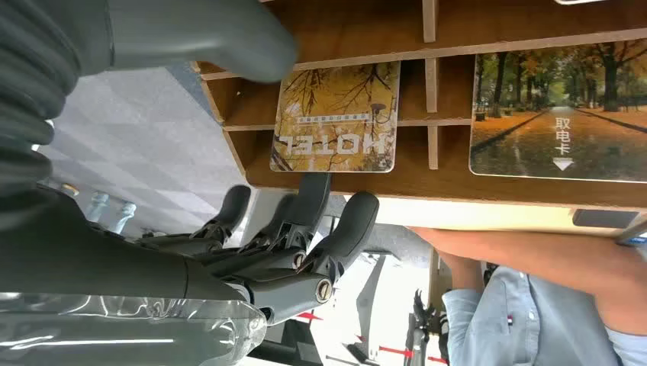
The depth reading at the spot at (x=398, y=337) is 54.0 in.
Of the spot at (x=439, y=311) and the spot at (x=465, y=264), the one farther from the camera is the spot at (x=439, y=311).
